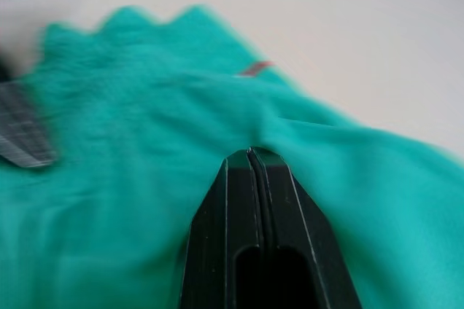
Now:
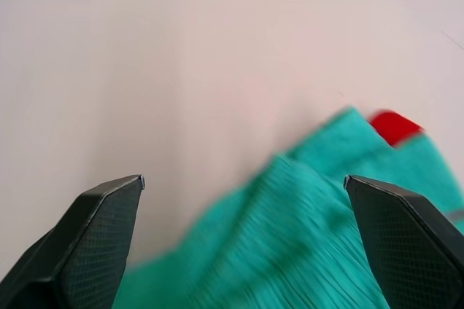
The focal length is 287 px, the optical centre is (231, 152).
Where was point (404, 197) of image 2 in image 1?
on the gripper
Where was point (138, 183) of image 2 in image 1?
on the gripper
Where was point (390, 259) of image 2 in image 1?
on the gripper
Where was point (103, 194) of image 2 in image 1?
on the gripper
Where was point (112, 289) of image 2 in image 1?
on the gripper
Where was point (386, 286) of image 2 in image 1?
on the gripper
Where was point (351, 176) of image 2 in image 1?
on the gripper
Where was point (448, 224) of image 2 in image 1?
on the gripper
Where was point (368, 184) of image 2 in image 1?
on the gripper
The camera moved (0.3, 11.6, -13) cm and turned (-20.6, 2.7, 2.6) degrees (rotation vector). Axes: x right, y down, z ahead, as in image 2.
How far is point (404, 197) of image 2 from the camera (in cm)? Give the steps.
Match in image 1: it moves with the camera, so can't triangulate
Depth ~ 7.1 cm
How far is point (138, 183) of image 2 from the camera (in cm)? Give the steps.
Match in image 1: it moves with the camera, so can't triangulate
Depth ~ 9.9 cm
